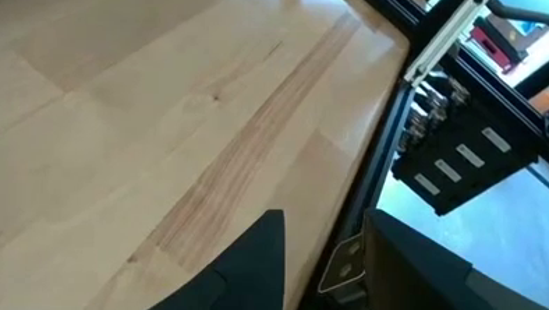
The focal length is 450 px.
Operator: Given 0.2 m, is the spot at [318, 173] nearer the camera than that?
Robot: no
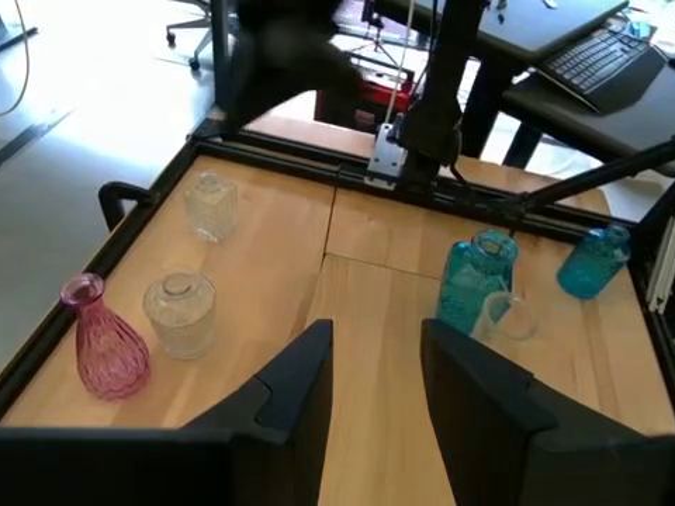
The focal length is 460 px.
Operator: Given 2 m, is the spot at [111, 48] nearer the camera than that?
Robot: no
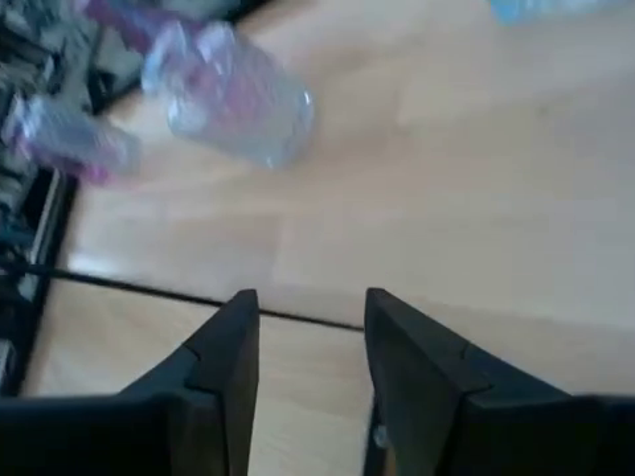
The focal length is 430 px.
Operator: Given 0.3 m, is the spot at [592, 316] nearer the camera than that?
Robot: yes
